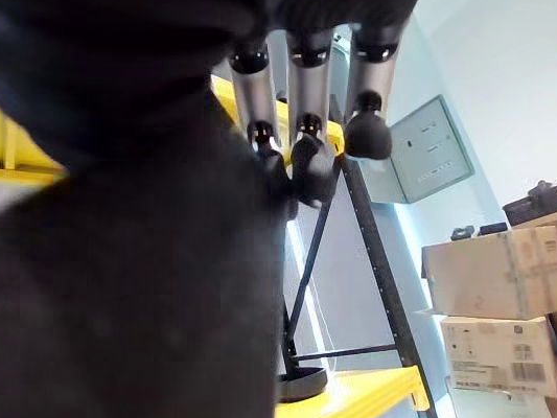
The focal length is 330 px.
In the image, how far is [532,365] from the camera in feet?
3.40

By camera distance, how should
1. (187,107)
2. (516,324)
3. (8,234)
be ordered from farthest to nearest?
(516,324)
(187,107)
(8,234)

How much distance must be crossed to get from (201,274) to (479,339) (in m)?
1.36

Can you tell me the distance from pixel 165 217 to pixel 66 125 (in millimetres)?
25

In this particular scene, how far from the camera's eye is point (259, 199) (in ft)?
0.27

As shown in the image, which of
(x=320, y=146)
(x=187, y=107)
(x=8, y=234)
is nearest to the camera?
(x=8, y=234)

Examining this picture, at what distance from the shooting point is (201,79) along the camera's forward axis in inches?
2.62

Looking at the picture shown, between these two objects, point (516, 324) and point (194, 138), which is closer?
point (194, 138)

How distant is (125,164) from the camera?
0.213 feet

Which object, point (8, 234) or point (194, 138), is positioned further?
point (194, 138)

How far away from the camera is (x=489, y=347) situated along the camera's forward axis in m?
1.12

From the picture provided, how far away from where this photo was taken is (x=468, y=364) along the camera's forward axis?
1.17 meters

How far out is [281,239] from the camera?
0.08 m

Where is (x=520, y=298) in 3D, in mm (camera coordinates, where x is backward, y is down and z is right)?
(-1025, 280, 755)

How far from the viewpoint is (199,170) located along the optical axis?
7.3 cm

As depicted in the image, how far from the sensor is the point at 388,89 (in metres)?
0.11

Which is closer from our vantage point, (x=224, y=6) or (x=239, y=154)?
(x=224, y=6)

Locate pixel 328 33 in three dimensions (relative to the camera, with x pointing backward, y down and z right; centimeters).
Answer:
(-9.5, -4.8, 1.4)

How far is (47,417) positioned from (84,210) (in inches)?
1.34

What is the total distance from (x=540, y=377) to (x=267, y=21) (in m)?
1.38

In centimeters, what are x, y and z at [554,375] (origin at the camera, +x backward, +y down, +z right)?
(-98.9, 51.2, 84.6)

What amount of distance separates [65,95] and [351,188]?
777 mm
